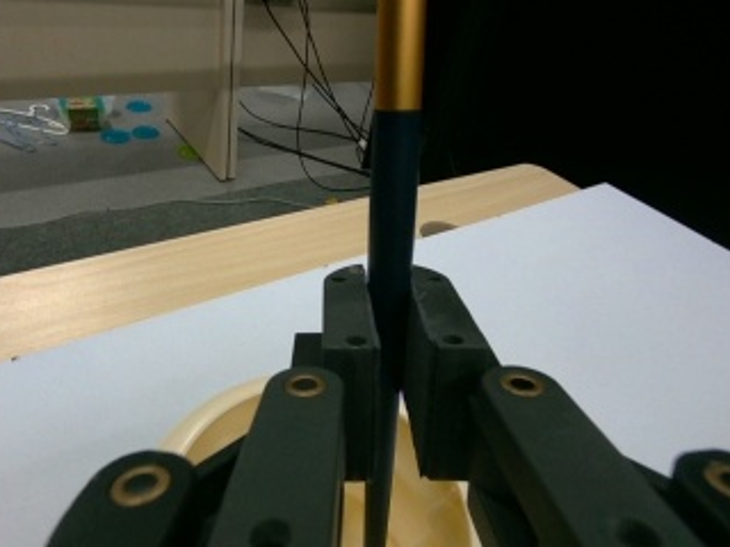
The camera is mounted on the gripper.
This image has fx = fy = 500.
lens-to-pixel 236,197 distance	160.8 cm
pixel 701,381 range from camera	34.7 cm
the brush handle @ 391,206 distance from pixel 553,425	4.9 cm
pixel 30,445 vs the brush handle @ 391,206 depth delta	12.4 cm
